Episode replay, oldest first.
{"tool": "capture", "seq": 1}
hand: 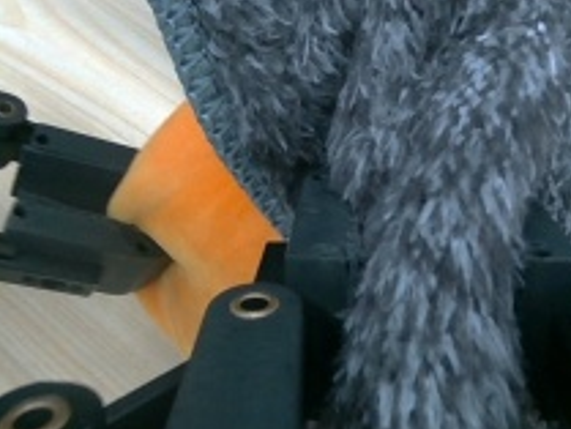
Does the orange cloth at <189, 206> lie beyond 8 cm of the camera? yes
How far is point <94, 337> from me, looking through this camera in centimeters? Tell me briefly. Depth: 22.1 cm.
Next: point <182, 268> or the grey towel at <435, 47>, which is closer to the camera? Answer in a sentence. That's the grey towel at <435, 47>.
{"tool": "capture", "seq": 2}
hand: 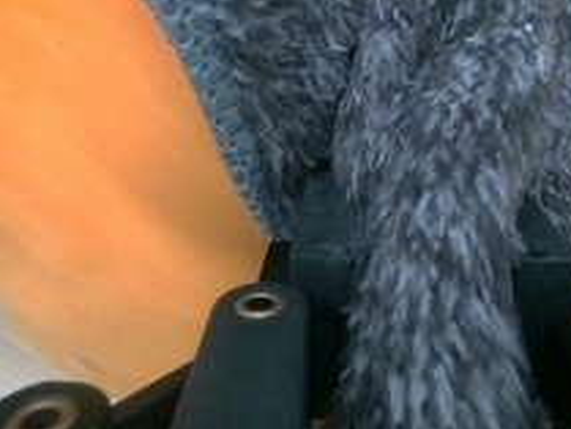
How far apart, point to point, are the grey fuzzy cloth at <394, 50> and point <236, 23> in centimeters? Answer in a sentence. That's roughly 2.5 cm.
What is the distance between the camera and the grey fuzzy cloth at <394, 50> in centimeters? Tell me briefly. About 9.2 cm from the camera.
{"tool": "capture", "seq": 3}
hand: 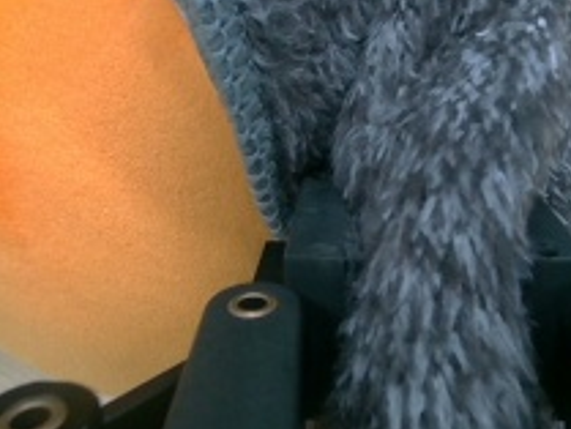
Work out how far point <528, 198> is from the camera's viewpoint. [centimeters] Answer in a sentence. It's about 7.7 cm away.
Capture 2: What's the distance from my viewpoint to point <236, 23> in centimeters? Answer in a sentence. That's 9.2 cm.
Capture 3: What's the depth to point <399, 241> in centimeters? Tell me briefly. 7.4 cm.
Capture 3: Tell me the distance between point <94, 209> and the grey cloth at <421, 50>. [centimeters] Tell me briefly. Straight line: 6.8 cm.
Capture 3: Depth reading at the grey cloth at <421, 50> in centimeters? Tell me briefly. Around 8.6 cm.
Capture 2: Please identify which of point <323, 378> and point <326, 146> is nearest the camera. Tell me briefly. Point <323, 378>, it seems.
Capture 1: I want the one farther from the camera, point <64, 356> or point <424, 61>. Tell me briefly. point <64, 356>
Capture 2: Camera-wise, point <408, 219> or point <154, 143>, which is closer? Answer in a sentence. Point <408, 219> is closest.
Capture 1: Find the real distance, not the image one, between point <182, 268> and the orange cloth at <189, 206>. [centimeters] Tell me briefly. 2.2 cm
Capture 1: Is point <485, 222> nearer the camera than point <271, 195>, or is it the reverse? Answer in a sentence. Point <485, 222> is closer.
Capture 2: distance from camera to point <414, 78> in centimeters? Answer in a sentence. It's about 9.1 cm away.
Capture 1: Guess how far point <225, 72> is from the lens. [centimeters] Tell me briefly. Roughly 9.6 cm.
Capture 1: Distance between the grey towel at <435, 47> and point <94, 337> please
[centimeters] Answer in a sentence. That's roughly 17.5 cm.
